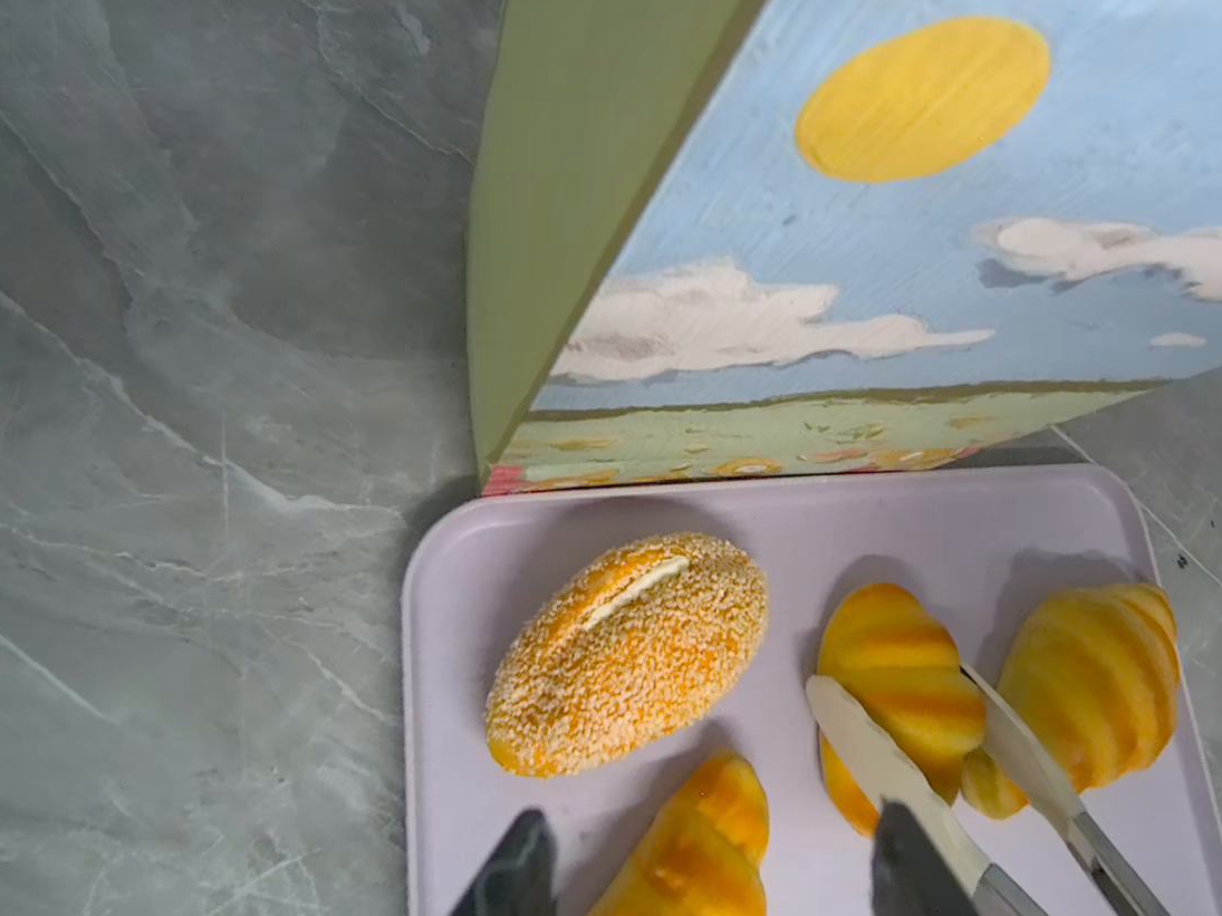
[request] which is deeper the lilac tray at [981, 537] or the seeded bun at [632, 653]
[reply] lilac tray
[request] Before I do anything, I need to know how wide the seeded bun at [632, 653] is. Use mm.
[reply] 60
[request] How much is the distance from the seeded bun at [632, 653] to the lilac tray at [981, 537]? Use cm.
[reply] 21.1
